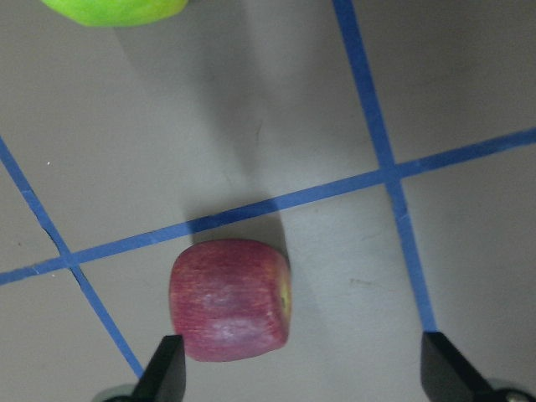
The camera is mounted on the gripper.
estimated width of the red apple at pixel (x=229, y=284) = 7.0 centimetres.
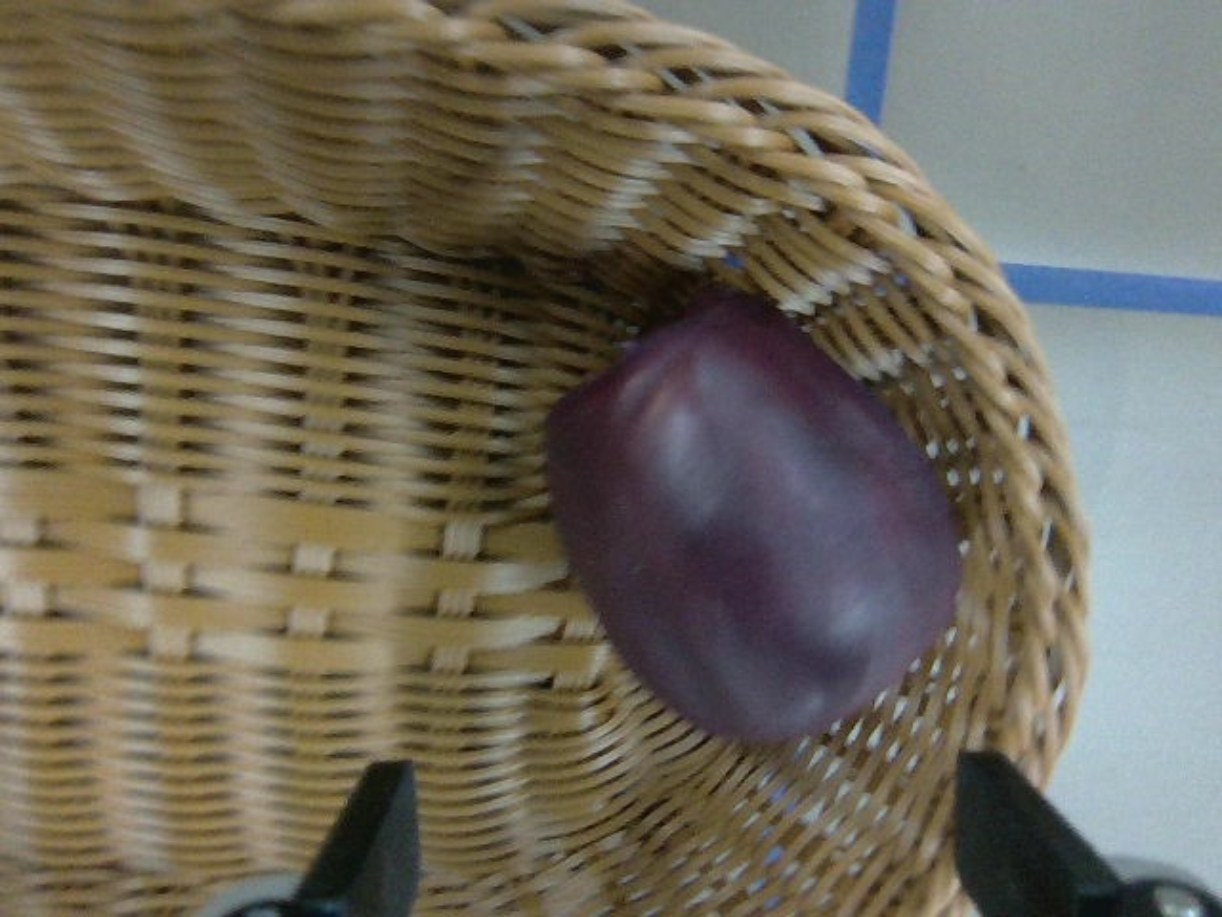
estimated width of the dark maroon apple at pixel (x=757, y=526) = 7.1 centimetres.
